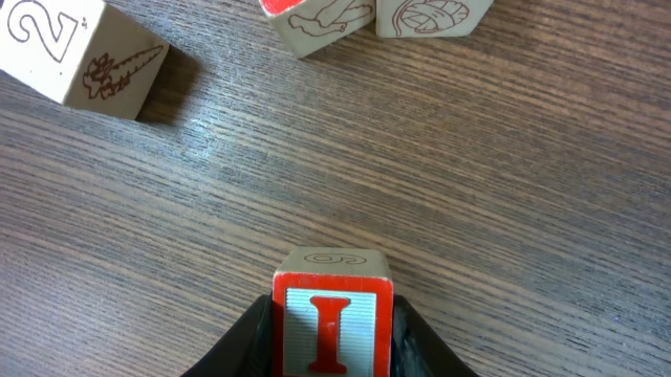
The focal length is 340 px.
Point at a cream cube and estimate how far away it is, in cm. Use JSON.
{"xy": [78, 51], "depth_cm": 8.9}
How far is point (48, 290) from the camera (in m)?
0.127
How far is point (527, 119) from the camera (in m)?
0.105
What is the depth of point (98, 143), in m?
0.122
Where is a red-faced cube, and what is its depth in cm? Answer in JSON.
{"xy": [331, 282], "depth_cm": 8.3}
